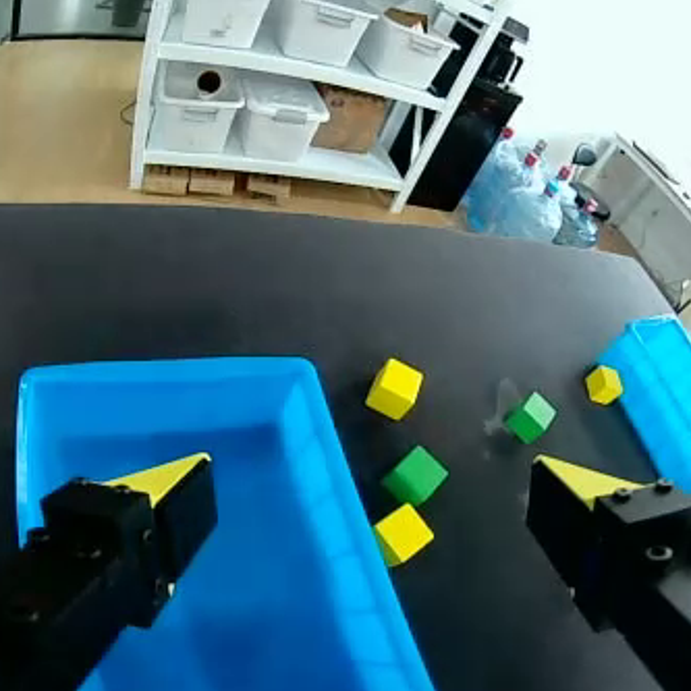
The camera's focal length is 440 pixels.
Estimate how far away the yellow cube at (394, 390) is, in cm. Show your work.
Physical span ~ 4.1 cm
Edges: (383, 414), (407, 365)
Span in pixels = sqrt((407 - 383)**2 + (414 - 365)**2) = 55 px
Distance = focal length * physical span / span in pixels = 440 * 4.1 / 55 = 32.8 cm
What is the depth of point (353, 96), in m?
1.533
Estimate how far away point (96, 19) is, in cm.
194.6
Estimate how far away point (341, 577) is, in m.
0.216
